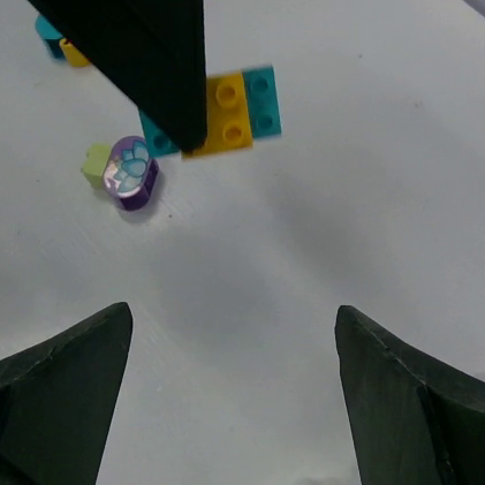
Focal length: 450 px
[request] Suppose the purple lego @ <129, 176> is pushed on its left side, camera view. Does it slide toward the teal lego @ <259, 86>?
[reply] yes
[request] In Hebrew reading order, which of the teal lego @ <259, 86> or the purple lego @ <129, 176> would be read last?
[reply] the purple lego
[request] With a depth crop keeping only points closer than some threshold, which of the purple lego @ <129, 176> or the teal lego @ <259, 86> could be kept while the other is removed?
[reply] the teal lego
